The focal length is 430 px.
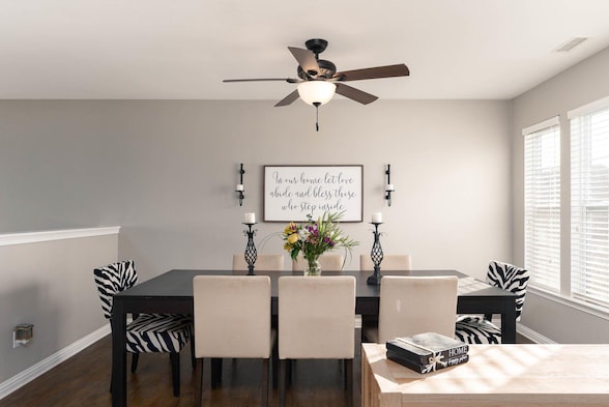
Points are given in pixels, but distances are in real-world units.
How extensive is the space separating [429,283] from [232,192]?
9.18 ft

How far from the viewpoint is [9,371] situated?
3.08m

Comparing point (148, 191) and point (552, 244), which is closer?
point (552, 244)

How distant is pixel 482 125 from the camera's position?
15.3ft

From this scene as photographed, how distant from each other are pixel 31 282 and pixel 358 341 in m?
2.77

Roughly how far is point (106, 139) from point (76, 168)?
46 cm

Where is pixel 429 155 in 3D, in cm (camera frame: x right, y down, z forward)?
(137, -52, 468)

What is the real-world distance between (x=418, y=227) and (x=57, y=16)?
3688 mm

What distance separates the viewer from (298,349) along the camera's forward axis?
8.23 ft

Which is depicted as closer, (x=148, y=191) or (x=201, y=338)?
(x=201, y=338)

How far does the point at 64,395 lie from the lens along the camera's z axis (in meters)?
3.02

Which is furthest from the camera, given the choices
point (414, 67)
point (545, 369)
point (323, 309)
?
point (414, 67)

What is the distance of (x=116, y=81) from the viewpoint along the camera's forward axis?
4082 millimetres

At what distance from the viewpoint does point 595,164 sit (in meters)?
3.36

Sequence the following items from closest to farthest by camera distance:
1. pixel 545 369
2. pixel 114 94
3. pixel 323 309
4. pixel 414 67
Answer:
pixel 545 369 < pixel 323 309 < pixel 414 67 < pixel 114 94

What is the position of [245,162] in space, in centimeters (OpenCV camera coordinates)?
(-64, -46, 475)

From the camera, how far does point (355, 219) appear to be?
4.67 metres

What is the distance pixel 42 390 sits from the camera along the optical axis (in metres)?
3.08

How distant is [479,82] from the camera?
4038mm

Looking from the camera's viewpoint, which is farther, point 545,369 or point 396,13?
point 396,13

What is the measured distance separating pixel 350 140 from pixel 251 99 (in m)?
1.17

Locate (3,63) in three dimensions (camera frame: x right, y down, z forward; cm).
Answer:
(-248, -115, 361)

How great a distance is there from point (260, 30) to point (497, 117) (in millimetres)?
2993
